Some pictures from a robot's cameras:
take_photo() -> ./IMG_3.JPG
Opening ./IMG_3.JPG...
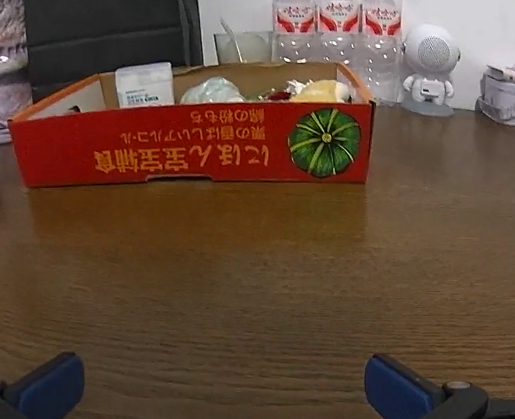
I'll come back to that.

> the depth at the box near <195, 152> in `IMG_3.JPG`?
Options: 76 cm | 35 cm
35 cm
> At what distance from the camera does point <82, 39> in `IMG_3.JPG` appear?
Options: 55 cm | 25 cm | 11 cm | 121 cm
55 cm
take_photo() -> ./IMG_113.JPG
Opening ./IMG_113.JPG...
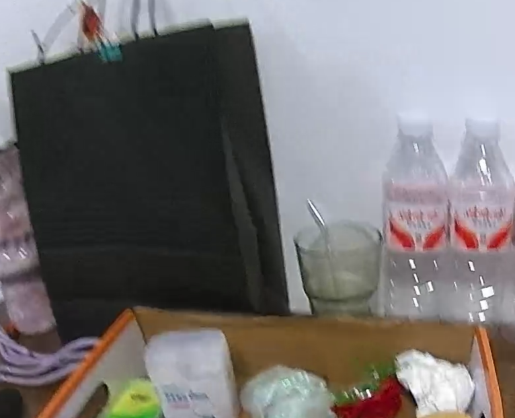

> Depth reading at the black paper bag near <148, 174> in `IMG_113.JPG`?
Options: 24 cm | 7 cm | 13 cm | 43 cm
43 cm
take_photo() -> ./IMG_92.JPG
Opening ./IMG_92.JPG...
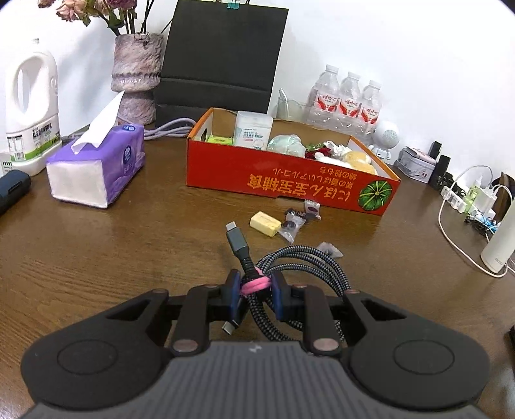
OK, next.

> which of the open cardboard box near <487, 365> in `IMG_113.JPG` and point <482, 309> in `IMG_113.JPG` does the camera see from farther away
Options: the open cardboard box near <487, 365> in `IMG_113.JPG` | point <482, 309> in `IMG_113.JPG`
point <482, 309> in `IMG_113.JPG`
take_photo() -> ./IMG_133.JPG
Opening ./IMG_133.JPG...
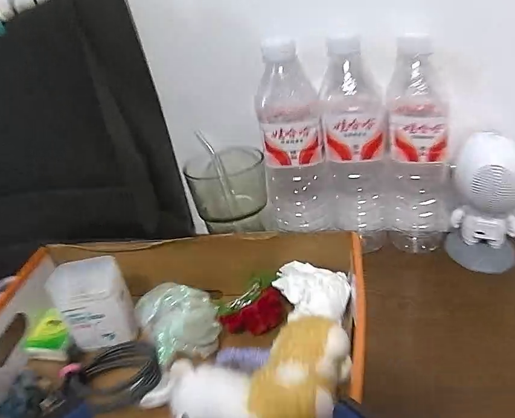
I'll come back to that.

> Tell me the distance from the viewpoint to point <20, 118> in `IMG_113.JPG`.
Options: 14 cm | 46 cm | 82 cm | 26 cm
46 cm
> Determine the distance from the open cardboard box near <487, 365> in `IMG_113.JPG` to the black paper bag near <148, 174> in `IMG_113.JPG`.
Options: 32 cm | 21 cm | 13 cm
32 cm
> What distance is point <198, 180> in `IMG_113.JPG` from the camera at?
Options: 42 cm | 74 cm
42 cm
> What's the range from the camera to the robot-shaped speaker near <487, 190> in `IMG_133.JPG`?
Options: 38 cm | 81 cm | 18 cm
38 cm
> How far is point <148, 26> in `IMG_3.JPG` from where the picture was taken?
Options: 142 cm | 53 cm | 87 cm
53 cm
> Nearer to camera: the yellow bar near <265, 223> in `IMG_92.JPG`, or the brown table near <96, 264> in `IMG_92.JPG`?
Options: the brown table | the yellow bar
the brown table
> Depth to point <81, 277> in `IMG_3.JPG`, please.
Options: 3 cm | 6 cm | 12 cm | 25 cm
25 cm
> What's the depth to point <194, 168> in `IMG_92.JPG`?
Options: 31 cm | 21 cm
31 cm
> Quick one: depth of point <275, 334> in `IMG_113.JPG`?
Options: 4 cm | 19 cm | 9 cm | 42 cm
42 cm
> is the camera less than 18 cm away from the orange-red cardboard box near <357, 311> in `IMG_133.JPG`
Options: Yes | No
No
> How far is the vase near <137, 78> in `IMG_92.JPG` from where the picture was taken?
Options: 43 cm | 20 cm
43 cm
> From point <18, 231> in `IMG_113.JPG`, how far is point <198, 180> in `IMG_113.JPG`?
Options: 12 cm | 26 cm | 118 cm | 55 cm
26 cm
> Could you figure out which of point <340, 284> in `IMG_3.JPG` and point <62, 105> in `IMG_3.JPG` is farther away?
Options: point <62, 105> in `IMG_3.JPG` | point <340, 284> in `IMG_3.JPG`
point <62, 105> in `IMG_3.JPG`
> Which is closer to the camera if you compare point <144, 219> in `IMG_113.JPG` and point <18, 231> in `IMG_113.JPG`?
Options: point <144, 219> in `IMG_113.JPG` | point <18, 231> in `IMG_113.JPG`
point <144, 219> in `IMG_113.JPG`
